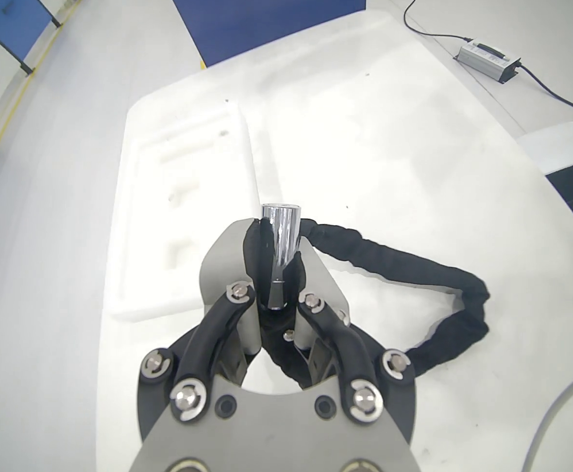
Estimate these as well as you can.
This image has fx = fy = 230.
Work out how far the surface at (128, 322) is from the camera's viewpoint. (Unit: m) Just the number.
0.29

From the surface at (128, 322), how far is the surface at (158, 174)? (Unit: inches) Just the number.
9

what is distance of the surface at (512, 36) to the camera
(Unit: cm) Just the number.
120

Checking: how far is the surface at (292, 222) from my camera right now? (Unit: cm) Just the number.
11

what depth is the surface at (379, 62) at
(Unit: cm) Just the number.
40

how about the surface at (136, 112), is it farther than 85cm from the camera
no

